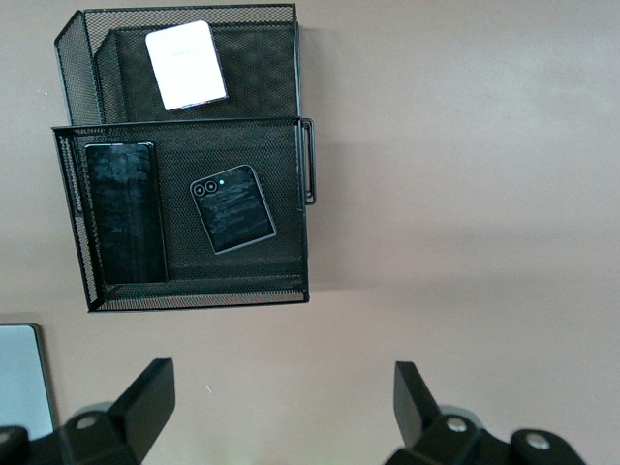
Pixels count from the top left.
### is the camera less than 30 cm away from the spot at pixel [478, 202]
No.

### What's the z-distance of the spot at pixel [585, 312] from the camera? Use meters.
Depth: 0.587 m.

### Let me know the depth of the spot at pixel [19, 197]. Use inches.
Roughly 20.9 in.

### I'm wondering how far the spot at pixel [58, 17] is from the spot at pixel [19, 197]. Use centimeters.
It comes to 25.0 cm.

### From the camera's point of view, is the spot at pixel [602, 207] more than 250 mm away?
Yes.

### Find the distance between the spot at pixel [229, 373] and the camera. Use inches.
About 23.5 in from the camera.

